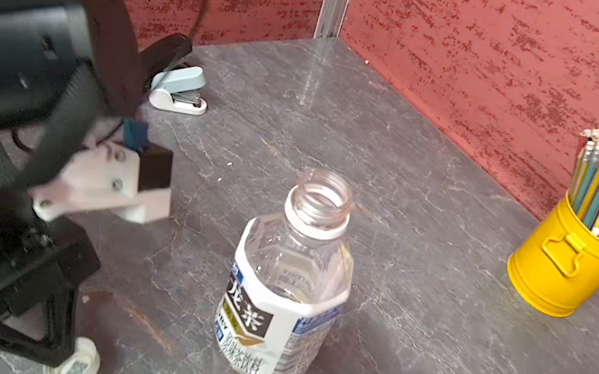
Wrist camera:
Input: Please tell me the depth of the spot at pixel (53, 236) as seen from the camera. I need it in m. Number only.
Output: 0.233
Input: Please tell me the depth of the uncapped bottle at (285, 301) as seen from the camera. I need it in m. Number only.
Output: 0.204
Input: Please tell me the depth of the spot at pixel (91, 35) as seen from the camera. I need it in m. Number only.
Output: 0.174
Input: Please tell me the depth of the spot at pixel (461, 217) as seen from the camera. I need it in m. Number only.
Output: 0.561
